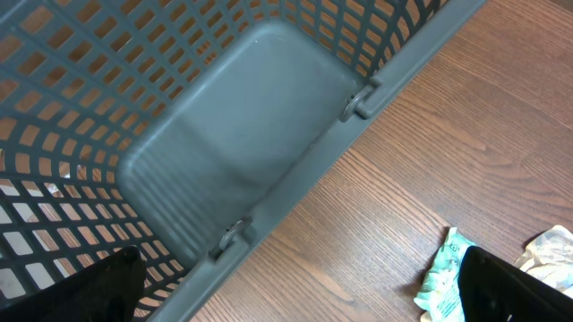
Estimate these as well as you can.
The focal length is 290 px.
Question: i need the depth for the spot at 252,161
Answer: About 42.5 centimetres

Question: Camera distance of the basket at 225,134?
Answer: About 43.7 centimetres

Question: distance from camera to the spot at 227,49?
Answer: About 45.0 centimetres

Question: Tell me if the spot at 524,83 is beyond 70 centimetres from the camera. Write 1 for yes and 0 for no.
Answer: 0

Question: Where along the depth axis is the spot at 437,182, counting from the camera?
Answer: About 40.7 centimetres

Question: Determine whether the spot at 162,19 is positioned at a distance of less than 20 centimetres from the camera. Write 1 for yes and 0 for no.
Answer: 0

